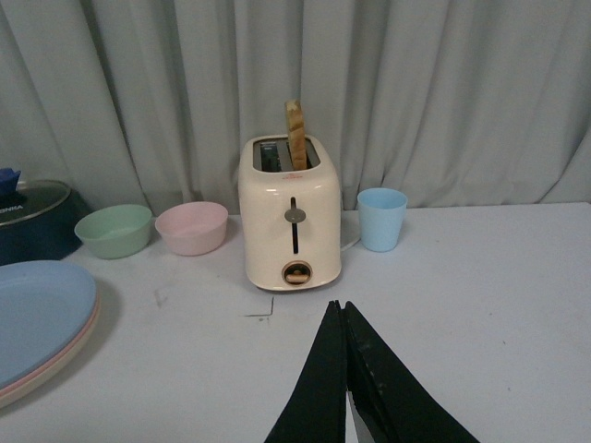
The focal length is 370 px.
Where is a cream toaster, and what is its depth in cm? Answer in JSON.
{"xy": [290, 208], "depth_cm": 43.7}
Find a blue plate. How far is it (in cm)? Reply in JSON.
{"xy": [48, 295], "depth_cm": 49.7}
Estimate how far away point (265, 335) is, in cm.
44.1
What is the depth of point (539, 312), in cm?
46.8
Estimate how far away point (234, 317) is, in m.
0.47
